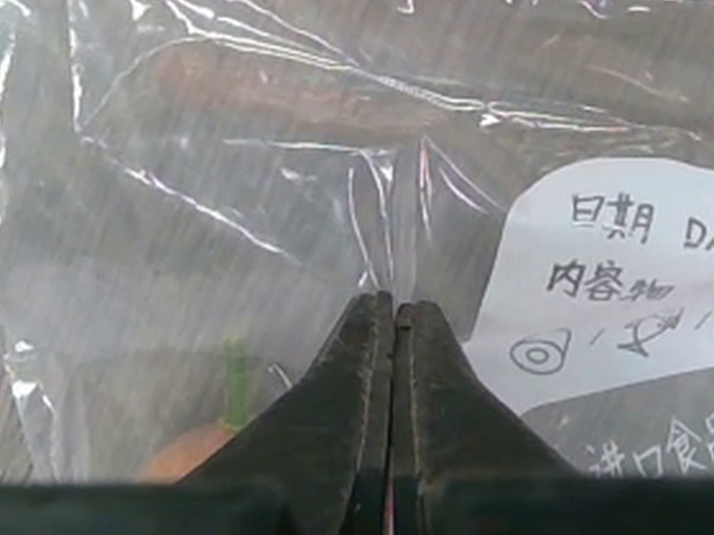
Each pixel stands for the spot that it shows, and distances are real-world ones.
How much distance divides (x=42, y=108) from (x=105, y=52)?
0.061ft

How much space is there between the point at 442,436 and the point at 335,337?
0.122 ft

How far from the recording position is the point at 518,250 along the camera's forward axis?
0.666 ft

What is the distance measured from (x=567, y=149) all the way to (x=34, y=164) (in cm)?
11.0

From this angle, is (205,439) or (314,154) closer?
(314,154)

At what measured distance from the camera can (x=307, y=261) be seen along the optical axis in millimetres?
213

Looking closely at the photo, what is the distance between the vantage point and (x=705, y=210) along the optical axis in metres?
0.20

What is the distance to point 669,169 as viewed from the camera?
0.644 ft

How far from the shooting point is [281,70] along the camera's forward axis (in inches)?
7.85

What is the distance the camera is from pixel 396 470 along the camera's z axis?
88 mm

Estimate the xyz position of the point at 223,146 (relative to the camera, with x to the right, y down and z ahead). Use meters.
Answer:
(-0.027, -0.025, 0.206)

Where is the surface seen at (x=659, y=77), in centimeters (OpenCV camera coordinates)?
(6.2, -3.9, 20.0)

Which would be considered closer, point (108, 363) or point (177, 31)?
point (177, 31)

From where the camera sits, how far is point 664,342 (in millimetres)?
204

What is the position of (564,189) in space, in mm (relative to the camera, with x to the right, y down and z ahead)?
(42, -16, 198)

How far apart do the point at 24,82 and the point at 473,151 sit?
0.09 m

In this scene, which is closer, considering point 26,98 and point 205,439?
point 26,98

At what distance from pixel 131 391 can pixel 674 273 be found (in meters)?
0.12

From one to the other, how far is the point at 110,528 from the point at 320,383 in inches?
2.88

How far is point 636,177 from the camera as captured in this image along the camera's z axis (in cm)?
19.7

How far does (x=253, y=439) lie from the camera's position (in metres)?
0.09
